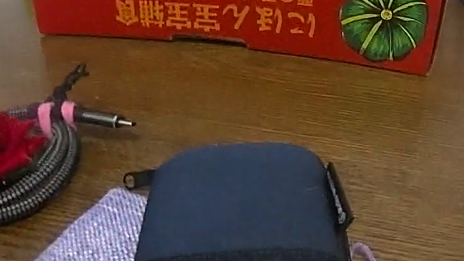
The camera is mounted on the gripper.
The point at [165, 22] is 2 cm above the table.
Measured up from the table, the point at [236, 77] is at 0 cm.
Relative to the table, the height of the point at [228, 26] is 2 cm.
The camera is 13 cm above the table.
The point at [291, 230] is 4 cm above the table.
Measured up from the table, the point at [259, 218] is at 4 cm.
